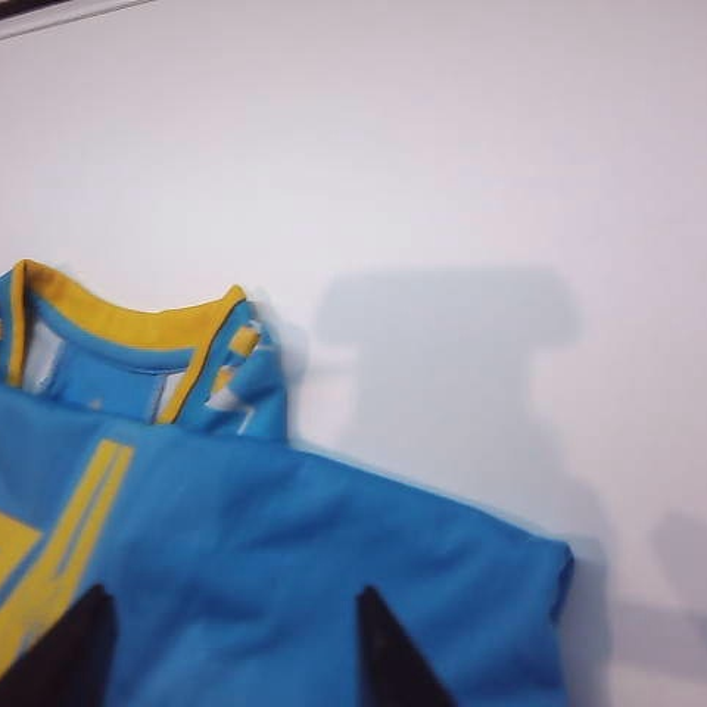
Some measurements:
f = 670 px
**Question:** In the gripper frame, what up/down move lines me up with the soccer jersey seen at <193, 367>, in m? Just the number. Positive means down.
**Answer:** 0.064

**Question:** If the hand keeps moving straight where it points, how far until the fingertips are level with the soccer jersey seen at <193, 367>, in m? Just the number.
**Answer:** 0.163

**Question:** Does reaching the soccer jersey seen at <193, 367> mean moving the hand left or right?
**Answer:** left

